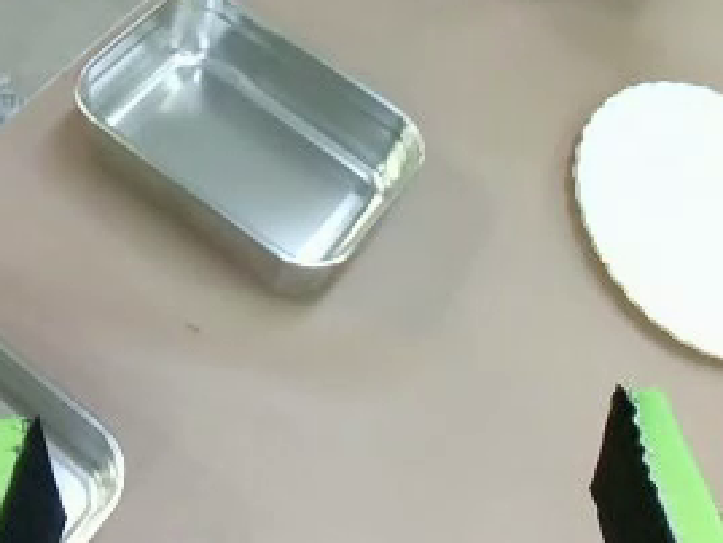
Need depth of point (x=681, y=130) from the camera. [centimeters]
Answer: Around 68.6 cm.
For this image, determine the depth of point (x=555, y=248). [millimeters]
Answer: I'd say 619 mm.
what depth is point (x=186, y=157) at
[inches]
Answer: The camera is 22.5 in from point (x=186, y=157).
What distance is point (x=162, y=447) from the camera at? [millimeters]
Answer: 494 mm, roughly.
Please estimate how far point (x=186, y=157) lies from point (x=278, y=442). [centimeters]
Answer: Around 18.0 cm, point to point.
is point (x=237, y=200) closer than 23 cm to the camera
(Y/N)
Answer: N
